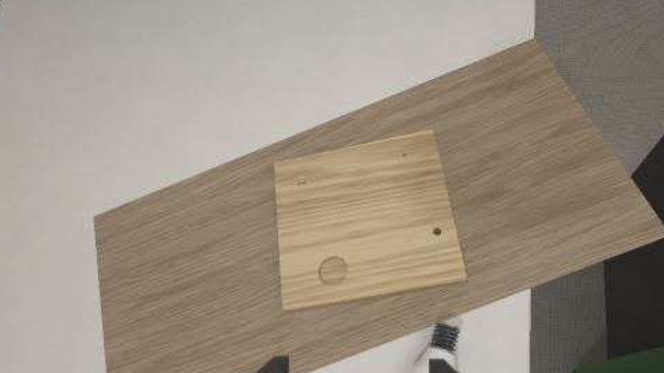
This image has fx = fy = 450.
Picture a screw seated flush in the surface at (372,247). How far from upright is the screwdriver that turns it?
About 0°
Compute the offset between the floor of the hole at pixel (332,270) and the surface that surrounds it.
About 0.4 inches
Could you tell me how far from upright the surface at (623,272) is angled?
About 0°
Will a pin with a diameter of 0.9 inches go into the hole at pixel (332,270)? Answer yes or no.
Yes
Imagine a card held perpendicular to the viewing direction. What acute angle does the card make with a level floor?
About 29°
